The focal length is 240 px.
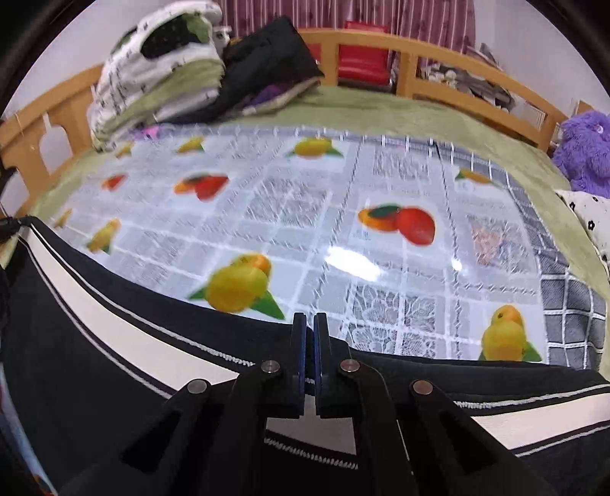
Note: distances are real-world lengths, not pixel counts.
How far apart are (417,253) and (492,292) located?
86 millimetres

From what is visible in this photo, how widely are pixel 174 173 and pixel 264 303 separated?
27.6 centimetres

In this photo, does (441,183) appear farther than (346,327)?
Yes

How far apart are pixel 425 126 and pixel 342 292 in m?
0.531

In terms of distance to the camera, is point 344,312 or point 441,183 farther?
point 441,183

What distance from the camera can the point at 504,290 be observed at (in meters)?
0.167

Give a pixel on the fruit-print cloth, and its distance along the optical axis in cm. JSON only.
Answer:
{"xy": [343, 213], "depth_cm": 23.8}

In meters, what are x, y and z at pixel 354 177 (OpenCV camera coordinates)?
(0.055, -0.102, 0.275)

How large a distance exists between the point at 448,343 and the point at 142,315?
23.6 centimetres

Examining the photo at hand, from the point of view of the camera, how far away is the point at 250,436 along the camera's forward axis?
4.6cm

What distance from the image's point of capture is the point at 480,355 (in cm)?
13.8

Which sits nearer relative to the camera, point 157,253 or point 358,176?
point 157,253

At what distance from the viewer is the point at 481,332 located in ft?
0.492

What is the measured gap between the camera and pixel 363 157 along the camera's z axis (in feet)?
1.001

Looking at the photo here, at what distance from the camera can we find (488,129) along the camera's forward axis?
1.760 ft

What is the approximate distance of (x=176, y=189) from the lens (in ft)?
0.910

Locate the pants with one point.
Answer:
(114,343)

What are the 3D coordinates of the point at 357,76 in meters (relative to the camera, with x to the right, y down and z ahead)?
(0.309, -1.175, 1.145)

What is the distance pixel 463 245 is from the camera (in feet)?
0.667
